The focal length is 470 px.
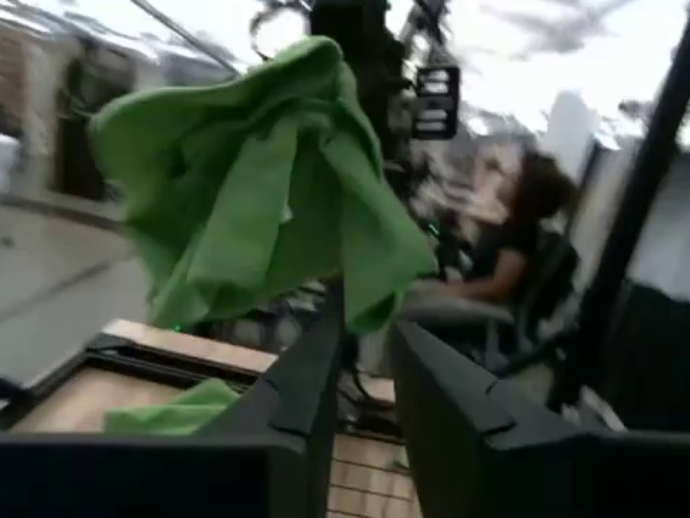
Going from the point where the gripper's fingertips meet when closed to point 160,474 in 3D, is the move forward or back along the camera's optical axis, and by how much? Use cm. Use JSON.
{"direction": "back", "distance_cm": 7.6}

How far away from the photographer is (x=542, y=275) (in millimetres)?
2311

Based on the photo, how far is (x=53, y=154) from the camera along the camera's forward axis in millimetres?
4947

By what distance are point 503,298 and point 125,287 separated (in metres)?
2.62

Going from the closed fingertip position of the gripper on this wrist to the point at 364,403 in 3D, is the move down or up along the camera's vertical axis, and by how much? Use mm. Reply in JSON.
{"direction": "down", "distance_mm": 218}

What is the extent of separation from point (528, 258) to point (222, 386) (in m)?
2.00

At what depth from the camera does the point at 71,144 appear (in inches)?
197.01

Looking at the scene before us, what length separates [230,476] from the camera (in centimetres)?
3.4

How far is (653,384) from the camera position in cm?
266.2

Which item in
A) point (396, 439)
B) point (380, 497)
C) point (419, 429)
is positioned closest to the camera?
point (419, 429)

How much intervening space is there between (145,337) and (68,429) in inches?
10.29

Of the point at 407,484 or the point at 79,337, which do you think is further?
the point at 79,337

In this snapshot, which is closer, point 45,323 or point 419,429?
point 419,429

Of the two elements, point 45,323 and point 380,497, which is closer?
point 380,497

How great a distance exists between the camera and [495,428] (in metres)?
0.06

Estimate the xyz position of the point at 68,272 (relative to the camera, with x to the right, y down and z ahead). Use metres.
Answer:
(-2.058, 0.101, 3.365)

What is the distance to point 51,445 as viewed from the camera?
0.113ft

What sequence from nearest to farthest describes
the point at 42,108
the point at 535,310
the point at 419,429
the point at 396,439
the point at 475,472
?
the point at 475,472
the point at 419,429
the point at 396,439
the point at 535,310
the point at 42,108

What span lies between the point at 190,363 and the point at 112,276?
10.237 feet

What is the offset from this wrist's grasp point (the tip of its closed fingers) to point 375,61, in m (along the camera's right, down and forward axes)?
(0.017, -0.172, 0.249)

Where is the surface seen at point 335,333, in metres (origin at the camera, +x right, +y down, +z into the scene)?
(-0.002, 0.015, 0.095)

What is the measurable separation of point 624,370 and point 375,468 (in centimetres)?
307.5

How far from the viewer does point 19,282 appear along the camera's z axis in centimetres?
299.8

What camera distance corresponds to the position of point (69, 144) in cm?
499.8

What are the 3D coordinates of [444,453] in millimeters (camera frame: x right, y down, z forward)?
(15, 30, 72)

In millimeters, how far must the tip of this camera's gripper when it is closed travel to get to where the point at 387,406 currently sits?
711

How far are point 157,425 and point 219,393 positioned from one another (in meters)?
0.12
